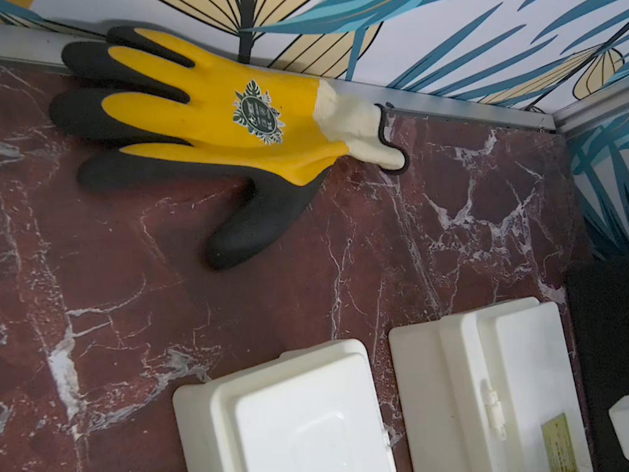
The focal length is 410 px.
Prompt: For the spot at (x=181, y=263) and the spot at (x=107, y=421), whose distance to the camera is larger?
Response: spot at (x=181, y=263)

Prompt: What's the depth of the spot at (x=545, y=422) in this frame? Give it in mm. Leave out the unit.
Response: 280

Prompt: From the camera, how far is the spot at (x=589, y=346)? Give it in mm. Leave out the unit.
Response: 499

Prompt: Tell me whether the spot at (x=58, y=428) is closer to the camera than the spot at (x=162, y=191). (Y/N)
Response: Y

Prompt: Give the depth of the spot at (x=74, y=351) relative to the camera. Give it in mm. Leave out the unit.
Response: 207

